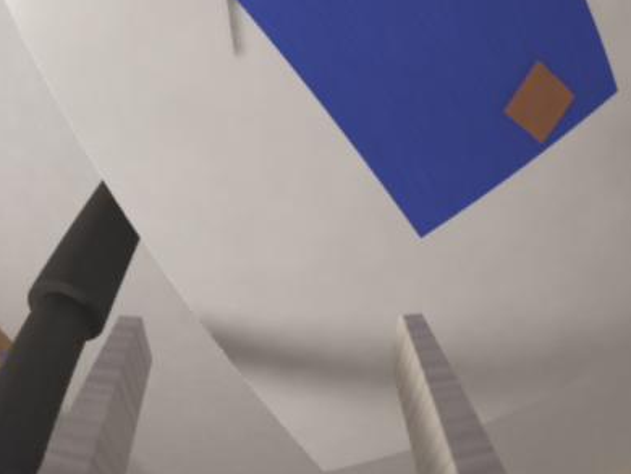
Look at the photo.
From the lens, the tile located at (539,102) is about 33.4 centimeters away.
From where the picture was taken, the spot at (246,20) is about 28.1 centimeters away.
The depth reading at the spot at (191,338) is 132.6 centimeters.
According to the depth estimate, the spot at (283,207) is 37.3 centimeters from the camera.
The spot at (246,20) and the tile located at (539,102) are 25.5 centimeters apart.
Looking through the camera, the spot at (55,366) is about 32.4 centimeters away.
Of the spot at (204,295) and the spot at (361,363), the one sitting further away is the spot at (361,363).
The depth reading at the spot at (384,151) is 35.0 centimeters.
